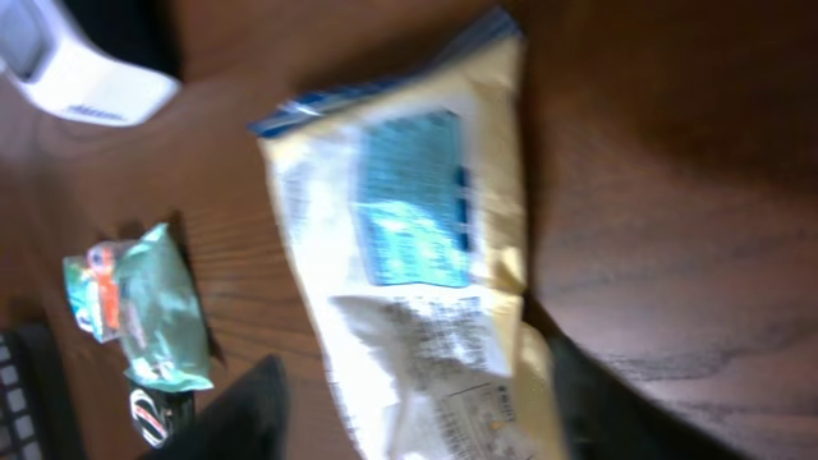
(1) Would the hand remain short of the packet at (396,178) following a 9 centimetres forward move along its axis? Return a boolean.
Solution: False
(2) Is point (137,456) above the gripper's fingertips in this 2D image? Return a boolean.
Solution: False
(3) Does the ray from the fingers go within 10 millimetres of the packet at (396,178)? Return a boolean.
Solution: False
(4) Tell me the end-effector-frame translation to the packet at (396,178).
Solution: 0.3 centimetres left, then 2.6 centimetres up, then 6.9 centimetres forward
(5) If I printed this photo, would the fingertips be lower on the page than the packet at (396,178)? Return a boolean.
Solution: True
